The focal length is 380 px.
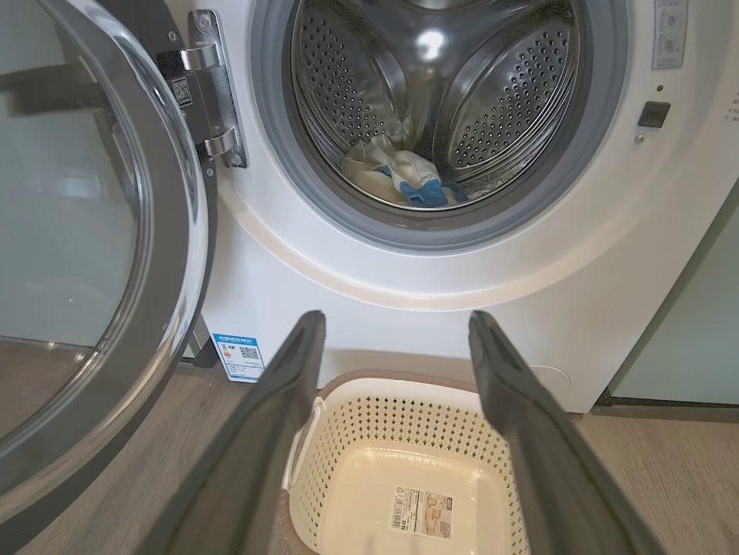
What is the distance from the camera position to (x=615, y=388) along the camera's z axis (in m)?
0.533

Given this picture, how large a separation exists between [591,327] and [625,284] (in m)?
0.076

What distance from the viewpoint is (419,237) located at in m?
0.438

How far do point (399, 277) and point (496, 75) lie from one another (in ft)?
1.326

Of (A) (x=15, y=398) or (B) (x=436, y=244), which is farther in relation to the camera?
(B) (x=436, y=244)

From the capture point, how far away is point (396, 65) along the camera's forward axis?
2.060 feet

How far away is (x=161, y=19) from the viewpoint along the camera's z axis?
0.274 m

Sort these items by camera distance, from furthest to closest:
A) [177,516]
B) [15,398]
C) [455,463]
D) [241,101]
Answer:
1. [455,463]
2. [241,101]
3. [15,398]
4. [177,516]

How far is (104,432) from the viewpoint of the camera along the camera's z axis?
23.0 centimetres

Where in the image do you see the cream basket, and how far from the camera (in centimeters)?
[408,493], 52.8 centimeters

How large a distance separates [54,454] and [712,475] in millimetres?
797

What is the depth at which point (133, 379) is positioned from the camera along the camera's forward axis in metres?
0.259

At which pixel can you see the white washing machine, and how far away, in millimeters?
(448, 308), 479 millimeters

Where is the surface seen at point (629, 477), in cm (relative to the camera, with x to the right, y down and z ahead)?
(38.9, 30.2, 53.3)

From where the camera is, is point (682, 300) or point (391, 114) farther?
point (391, 114)

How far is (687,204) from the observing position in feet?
1.112

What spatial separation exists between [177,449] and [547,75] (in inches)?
33.64

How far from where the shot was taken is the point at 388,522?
1.642ft

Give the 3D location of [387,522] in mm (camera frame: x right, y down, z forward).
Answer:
(23, 325, 501)
